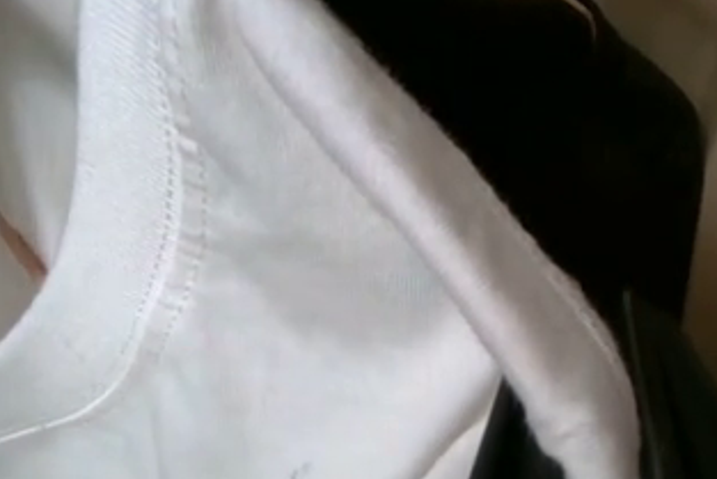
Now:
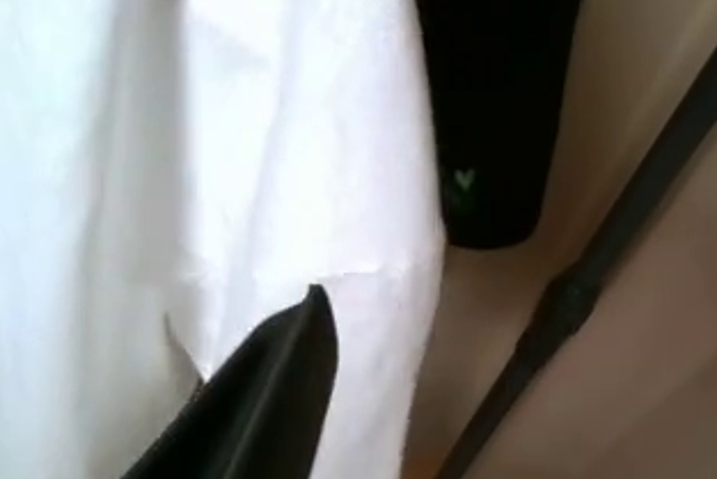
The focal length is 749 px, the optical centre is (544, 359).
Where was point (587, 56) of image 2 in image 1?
[692, 325]
